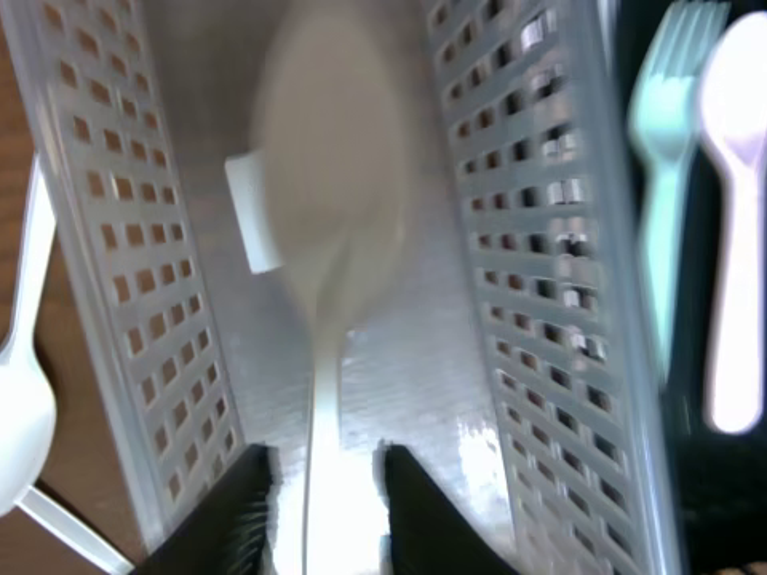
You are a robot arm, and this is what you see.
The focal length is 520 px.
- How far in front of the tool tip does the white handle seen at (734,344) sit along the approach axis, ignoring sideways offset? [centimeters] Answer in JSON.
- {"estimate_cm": 10}
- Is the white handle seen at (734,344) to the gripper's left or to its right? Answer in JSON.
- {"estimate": "right"}
